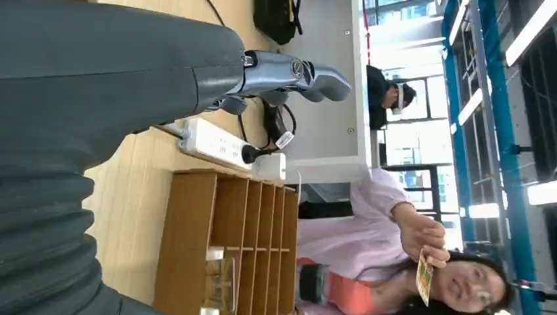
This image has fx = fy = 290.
distance from camera to point x=224, y=270? Tell me briefly. Answer: Close to 0.352 meters.
How far from point x=159, y=301 is point x=293, y=19? Tell me briefly. Answer: About 0.630 meters.
Check whether the distance from the camera to point x=293, y=19 is below 1 meter. Answer: Yes.
Can you tell how far point x=159, y=301 is from the camera? Answer in a sentence. Answer: It's 0.354 meters away.
Let me know the depth of point x=319, y=58. Tell me briefly. Answer: Estimated at 0.715 meters.
